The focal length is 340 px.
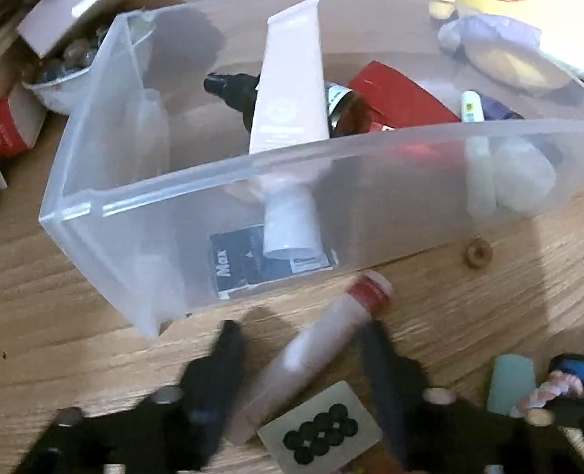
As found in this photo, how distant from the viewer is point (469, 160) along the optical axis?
0.100 metres

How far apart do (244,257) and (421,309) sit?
7.9 cm

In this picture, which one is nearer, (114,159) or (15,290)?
(114,159)

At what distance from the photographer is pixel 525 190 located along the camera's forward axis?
0.134m

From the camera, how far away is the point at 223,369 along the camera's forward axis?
9.1 cm

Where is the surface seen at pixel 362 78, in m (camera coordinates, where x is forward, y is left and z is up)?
(0.187, -0.041, 0.095)

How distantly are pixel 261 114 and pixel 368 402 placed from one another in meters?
0.123

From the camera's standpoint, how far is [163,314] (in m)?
0.124

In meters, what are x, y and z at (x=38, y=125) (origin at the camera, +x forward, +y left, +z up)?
(0.199, 0.193, 0.085)

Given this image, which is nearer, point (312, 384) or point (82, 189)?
point (82, 189)

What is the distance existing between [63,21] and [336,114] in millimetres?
189

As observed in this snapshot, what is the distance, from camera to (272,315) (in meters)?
0.135

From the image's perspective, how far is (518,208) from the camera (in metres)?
0.150

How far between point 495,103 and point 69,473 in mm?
285

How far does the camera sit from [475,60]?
0.220 m

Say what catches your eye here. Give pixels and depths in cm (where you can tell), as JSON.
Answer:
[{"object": "bowl", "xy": [64, 90], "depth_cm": 16.8}, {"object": "clear plastic bin", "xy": [249, 196]}, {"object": "yellow chick plush", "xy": [523, 29], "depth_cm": 18.4}, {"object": "small brown ring", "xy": [478, 255]}, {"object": "red cap", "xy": [370, 293], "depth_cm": 12.6}]

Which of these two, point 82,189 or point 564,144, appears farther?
point 564,144

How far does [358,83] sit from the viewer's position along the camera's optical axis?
0.185 metres
